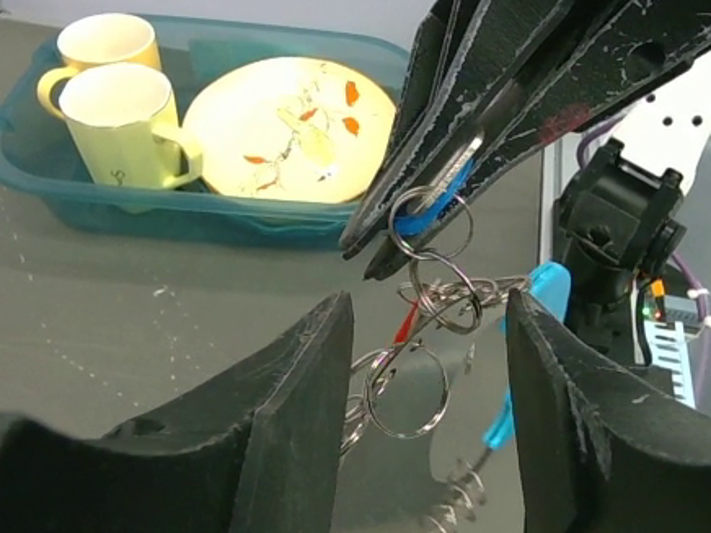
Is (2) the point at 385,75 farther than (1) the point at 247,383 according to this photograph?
Yes

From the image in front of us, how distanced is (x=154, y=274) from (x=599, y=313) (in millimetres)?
374

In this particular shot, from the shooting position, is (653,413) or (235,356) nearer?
(653,413)

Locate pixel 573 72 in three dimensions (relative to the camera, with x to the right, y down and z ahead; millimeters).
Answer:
(46, -41, 129)

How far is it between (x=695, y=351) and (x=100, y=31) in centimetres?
59.6

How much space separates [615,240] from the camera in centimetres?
43.5

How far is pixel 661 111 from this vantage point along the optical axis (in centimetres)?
41.7

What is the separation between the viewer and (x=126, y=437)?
0.233 ft

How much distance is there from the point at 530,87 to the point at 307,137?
488 mm

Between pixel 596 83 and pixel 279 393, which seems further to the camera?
pixel 596 83

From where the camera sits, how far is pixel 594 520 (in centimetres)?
6.7

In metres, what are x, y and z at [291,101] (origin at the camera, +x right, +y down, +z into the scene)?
(-0.063, -0.163, 0.629)

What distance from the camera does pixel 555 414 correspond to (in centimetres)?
8.7

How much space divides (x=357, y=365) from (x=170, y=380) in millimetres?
139

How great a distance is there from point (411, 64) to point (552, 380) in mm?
113

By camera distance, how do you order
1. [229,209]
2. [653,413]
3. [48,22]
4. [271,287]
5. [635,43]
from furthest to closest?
[48,22]
[271,287]
[229,209]
[635,43]
[653,413]

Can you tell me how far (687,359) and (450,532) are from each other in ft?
0.804

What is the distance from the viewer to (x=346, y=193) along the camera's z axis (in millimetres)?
568

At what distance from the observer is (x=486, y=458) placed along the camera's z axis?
0.460 metres

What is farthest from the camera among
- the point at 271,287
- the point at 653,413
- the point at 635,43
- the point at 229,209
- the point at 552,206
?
the point at 552,206

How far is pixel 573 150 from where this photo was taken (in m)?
0.667

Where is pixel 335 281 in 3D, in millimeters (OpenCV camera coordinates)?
(-16, 12, 554)

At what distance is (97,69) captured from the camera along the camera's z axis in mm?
538
